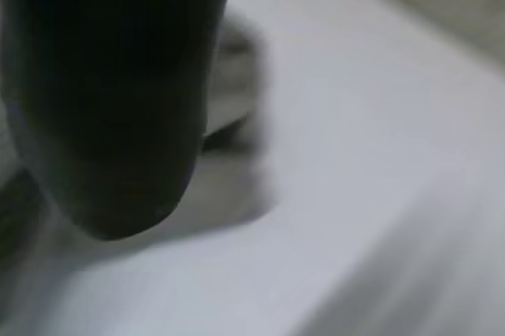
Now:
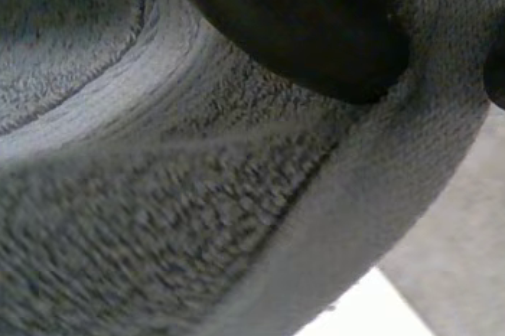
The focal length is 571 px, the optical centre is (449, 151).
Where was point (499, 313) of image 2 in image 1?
out of view
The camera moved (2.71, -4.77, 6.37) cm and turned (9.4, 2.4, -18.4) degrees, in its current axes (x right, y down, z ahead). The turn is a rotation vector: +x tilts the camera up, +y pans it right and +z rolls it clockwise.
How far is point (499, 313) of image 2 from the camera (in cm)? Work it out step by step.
In image 1: out of view, so can't triangulate
Estimated depth ≈ 54.5 cm
